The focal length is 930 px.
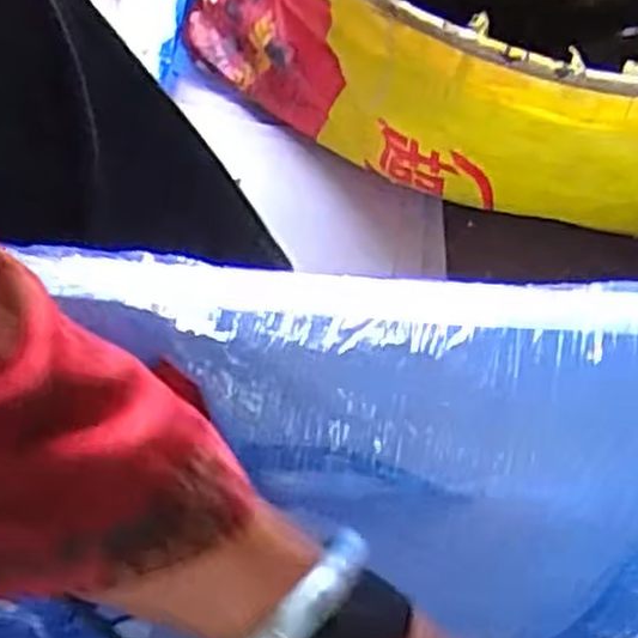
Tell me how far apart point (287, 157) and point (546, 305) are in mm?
481

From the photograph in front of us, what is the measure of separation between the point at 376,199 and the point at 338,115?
0.261ft

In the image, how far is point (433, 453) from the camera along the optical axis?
339 mm

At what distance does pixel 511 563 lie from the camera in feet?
1.189

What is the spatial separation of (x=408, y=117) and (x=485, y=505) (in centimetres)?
39.0

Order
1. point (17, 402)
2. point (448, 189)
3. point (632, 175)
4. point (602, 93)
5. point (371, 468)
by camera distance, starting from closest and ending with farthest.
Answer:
point (17, 402)
point (371, 468)
point (602, 93)
point (632, 175)
point (448, 189)

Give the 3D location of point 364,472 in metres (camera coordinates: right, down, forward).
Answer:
(0.017, 0.057, 0.344)

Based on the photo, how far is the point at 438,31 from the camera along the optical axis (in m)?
0.600

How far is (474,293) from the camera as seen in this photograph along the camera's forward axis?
361mm

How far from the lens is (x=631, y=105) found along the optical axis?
600 millimetres

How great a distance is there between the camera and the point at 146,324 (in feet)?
1.069

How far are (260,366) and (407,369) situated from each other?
5.1 cm

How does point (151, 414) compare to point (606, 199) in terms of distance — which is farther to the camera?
point (606, 199)

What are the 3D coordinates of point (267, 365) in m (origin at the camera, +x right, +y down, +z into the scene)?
(-0.018, 0.016, 0.323)

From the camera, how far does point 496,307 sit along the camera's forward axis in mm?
354

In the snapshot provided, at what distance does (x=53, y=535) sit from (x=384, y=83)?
475mm

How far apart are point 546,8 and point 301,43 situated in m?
0.184

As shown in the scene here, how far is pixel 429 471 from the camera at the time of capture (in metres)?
0.343

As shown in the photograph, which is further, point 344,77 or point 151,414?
point 344,77

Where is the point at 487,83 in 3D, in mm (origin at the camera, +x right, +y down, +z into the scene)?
(110, -154, 613)

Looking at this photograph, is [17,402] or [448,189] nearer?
[17,402]

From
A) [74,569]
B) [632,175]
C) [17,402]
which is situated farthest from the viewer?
[632,175]

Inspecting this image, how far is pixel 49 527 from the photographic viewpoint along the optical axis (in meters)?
0.268
